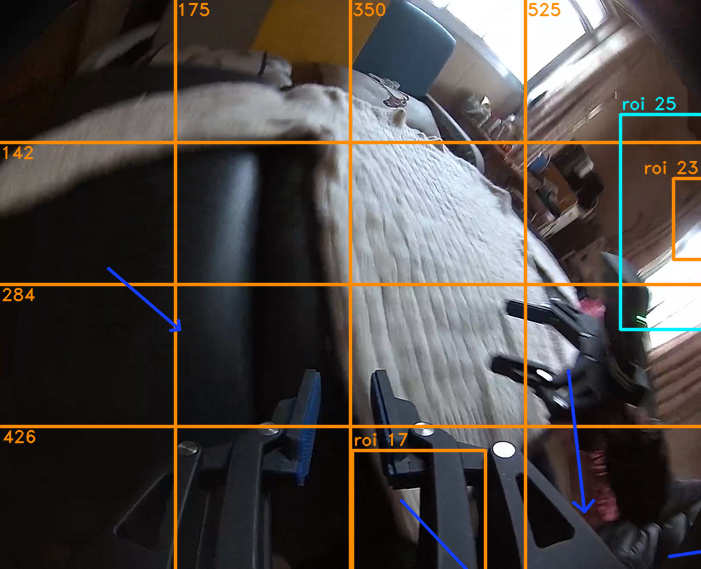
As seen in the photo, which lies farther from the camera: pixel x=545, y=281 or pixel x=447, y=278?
pixel x=545, y=281
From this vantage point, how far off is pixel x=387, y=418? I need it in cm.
8.7cm
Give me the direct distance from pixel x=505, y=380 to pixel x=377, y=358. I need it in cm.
15.4cm
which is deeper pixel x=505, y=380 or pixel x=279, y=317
pixel x=505, y=380
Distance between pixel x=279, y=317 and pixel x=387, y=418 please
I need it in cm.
8.4cm
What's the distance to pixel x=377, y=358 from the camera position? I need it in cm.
15.2cm
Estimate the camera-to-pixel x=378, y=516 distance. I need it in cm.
11.6cm
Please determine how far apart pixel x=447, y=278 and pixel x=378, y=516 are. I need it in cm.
19.9cm
